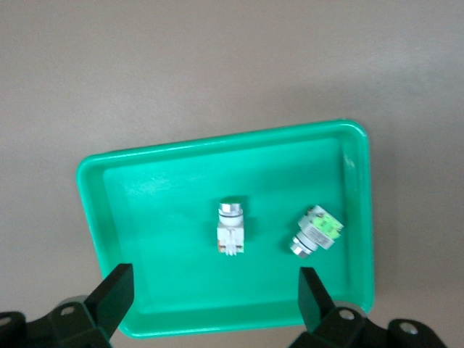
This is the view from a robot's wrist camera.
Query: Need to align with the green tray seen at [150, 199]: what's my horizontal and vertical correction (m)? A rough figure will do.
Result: left 0.10 meters, up 0.02 meters
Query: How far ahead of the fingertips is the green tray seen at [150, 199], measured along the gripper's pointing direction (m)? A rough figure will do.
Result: ~0.19 meters
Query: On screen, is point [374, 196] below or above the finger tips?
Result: above
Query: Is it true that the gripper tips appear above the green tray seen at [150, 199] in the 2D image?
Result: no
